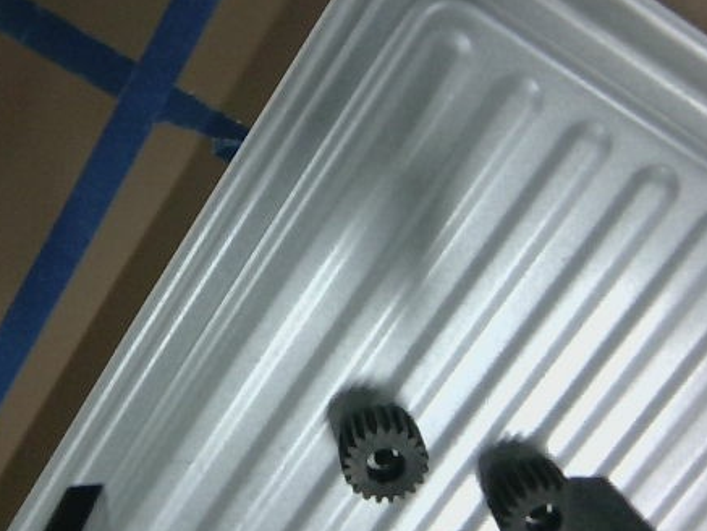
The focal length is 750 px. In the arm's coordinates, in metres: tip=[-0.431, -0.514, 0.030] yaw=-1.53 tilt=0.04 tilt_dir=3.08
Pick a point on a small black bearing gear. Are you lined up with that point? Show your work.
Small black bearing gear: at (382, 454)
Spot straight below the gripper: (323, 428)
Offset right in the image ≈ 0.014 m
Offset up in the image ≈ -0.004 m
Image right, in the arm's axes = (cos(yaw), sin(yaw)) = (cos(-1.53), sin(-1.53)) = (0.041, -0.999)
Image up, in the arm's axes = (-sin(yaw), cos(yaw)) = (0.999, 0.041)
Move = offset right × image right + offset up × image up = 0.014 × (0.041, -0.999) + (-0.004) × (0.999, 0.041) = (-0.003, -0.014) m
Goal = tip + move = (-0.431, -0.514) + (-0.003, -0.014) = (-0.434, -0.528) m
Length of the move = √((-0.003)² + (-0.014)²) = 0.014 m
Lined up (within 0.02 m)? 0.014 < 0.02, so yes
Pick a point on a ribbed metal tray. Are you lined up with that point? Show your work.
Ribbed metal tray: at (502, 209)
Spot straight below the gripper: (323, 428)
Offset right in the image ≈ 0.043 m
Offset up in the image ≈ 0.057 m
Image right, in the arm's axes = (cos(yaw), sin(yaw)) = (cos(-1.53), sin(-1.53)) = (0.041, -0.999)
Image up, in the arm's axes = (-sin(yaw), cos(yaw)) = (0.999, 0.041)
Move = offset right × image right + offset up × image up = 0.043 × (0.041, -0.999) + 0.057 × (0.999, 0.041) = (0.059, -0.041) m
Goal = tip + move = (-0.431, -0.514) + (0.059, -0.041) = (-0.372, -0.555) m
Length of the move = √(0.059² + (-0.041)²) = 0.072 m
Lined up (within 0.02 m)? 0.072 ≥ 0.02, so no
